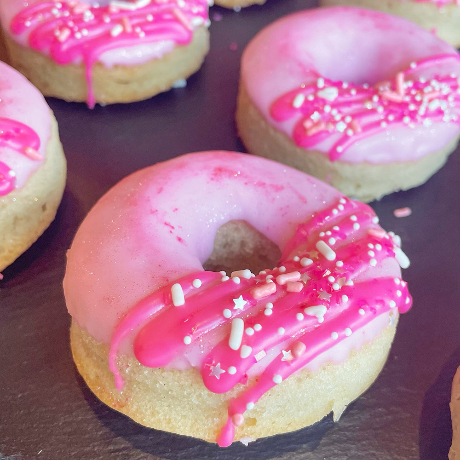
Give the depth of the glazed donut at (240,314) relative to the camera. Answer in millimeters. 170 mm.
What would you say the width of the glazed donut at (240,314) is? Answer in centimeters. 7.8 cm.
